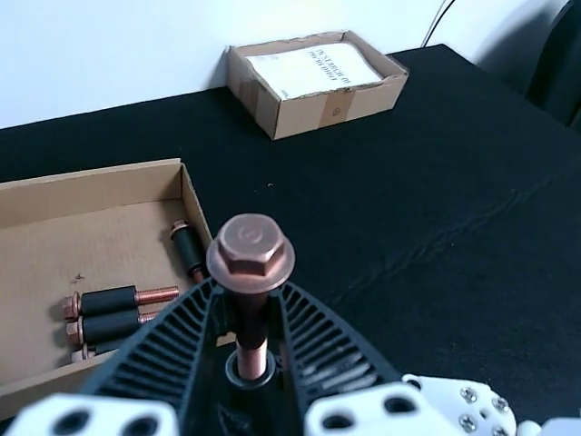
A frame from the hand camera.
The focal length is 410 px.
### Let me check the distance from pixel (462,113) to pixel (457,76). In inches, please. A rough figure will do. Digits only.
4

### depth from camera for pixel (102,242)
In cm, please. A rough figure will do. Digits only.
30

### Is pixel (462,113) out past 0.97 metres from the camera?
no

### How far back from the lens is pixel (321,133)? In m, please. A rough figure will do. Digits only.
0.45

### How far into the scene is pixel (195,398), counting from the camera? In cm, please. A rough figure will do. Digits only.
8

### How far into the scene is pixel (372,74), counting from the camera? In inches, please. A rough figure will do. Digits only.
19

